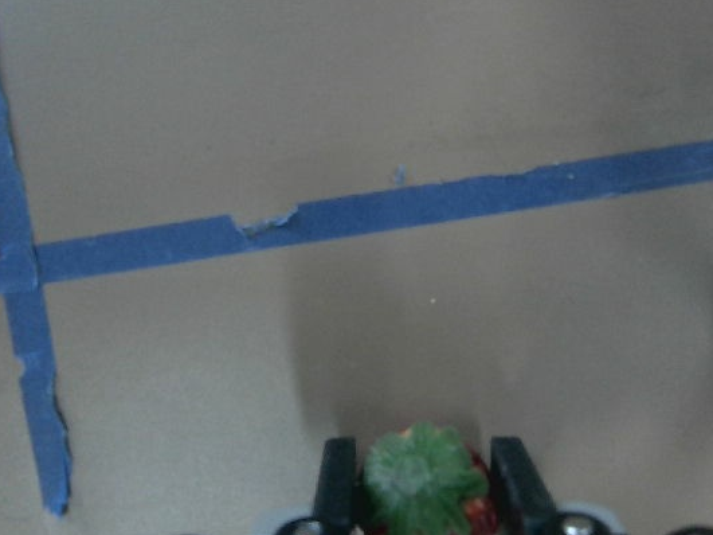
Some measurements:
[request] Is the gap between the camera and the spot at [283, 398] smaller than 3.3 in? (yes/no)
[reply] No.
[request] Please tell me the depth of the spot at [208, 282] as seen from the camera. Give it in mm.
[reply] 157 mm.
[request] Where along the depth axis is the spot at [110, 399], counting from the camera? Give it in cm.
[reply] 16 cm.
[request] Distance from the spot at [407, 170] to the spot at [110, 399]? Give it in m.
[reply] 0.09 m.
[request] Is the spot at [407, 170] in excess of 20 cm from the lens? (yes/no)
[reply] No.
